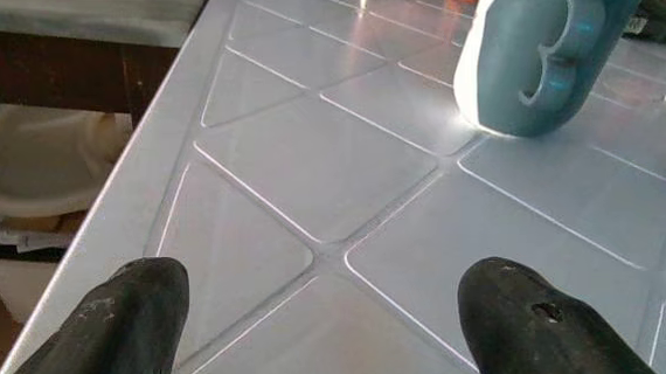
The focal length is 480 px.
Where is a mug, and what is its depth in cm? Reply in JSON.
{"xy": [545, 47], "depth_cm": 23.2}
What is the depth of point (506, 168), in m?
0.249
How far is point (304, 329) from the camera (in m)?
0.149
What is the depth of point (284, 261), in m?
0.173
